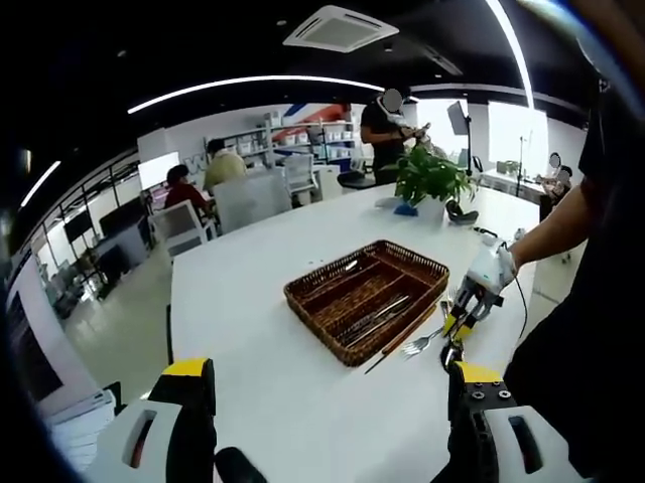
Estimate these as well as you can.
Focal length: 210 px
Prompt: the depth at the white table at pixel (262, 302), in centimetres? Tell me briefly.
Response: Relative to the camera, the white table at pixel (262, 302) sits at a depth of 52.3cm.

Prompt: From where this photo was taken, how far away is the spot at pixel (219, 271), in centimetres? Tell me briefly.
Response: The spot at pixel (219, 271) has a depth from the camera of 67.7cm.

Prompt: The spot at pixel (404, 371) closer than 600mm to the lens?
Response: Yes

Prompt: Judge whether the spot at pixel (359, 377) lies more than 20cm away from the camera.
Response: Yes

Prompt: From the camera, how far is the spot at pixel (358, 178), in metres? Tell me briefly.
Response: Seen from the camera, the spot at pixel (358, 178) lies at a depth of 2.104m.

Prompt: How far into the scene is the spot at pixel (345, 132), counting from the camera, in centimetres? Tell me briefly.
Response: From the viewpoint of this photo, the spot at pixel (345, 132) is 517.3cm away.

